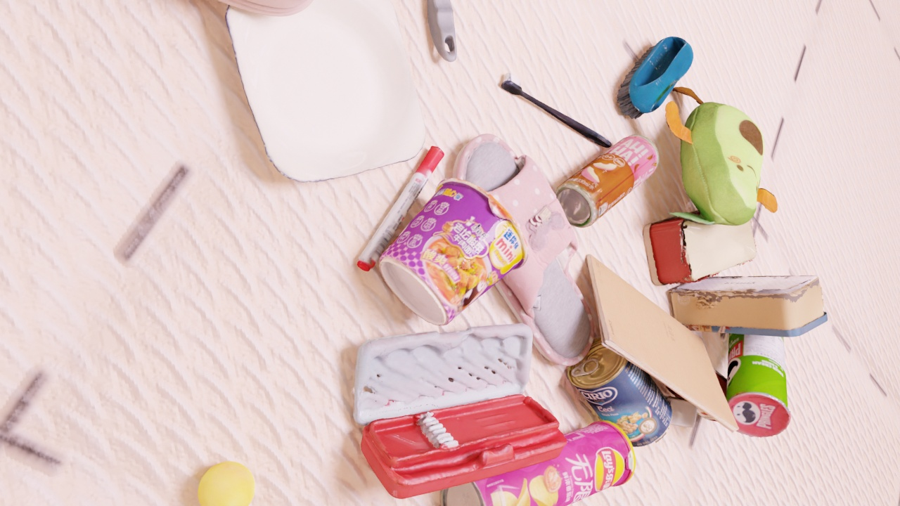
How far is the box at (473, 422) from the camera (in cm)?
58.9
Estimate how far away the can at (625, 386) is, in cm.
73.1
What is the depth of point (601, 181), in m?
0.729
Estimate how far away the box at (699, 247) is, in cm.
86.0
